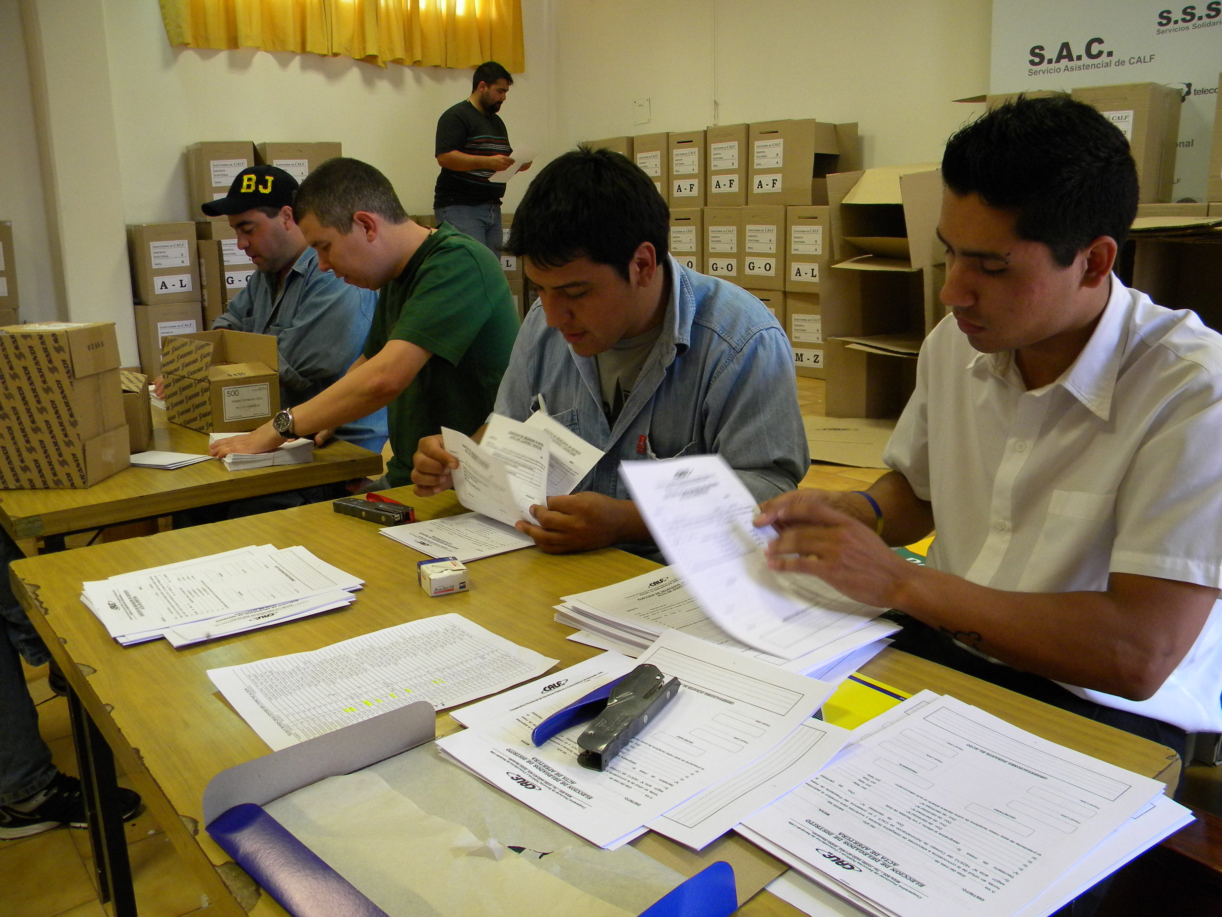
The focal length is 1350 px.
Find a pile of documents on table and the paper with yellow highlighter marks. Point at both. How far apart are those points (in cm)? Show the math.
Pile of documents on table: at (681, 611), depth ≈ 124.0 cm
Paper with yellow highlighter marks: at (374, 677), depth ≈ 112.6 cm
Offset in the image plane ≈ 26.5 cm
Depth offset = 124.0 − 112.6 = 11.4 cm
Total distance = √(offset in the image plane² + depth offset²) = √(26.5² + 11.4²) = 28.8 cm
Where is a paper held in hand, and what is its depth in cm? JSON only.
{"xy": [735, 558], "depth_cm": 117.7}
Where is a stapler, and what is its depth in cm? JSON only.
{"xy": [611, 714], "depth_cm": 102.0}
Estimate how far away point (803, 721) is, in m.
1.023
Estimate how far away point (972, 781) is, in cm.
96.6
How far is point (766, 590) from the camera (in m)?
1.189
